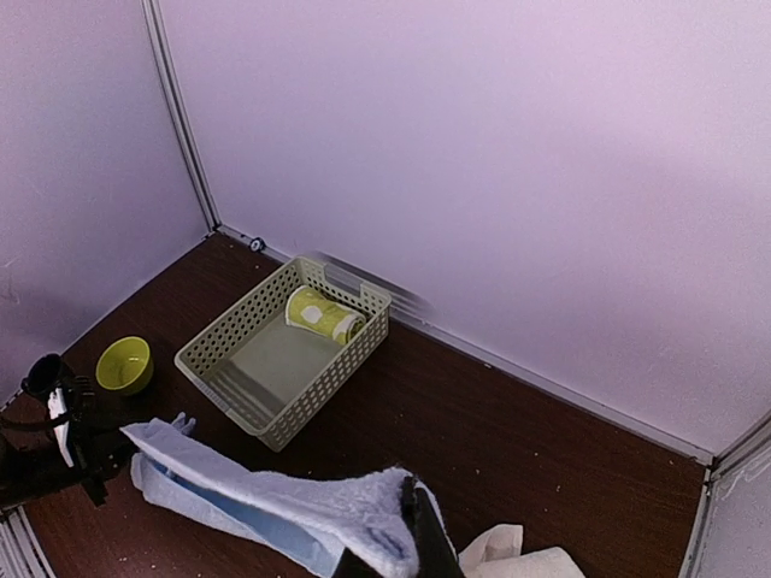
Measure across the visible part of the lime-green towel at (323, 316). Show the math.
Physical size ≈ 5.4 cm
Edges: (316, 331), (331, 301)
Size in the image = √((331 − 316)² + (331 − 301)²) = 34 px
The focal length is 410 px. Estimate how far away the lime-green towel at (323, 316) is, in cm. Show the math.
Depth = focal length × physical size ÷ size in the image = 410 × 5.4 ÷ 34 = 65.1 cm
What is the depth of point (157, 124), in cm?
74.6
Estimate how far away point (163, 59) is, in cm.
67.0
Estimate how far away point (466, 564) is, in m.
0.387
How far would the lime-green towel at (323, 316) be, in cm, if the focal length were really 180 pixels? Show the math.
Depth = focal length × physical size ÷ size in the image = 180 × 5.4 ÷ 34 = 28.6 cm
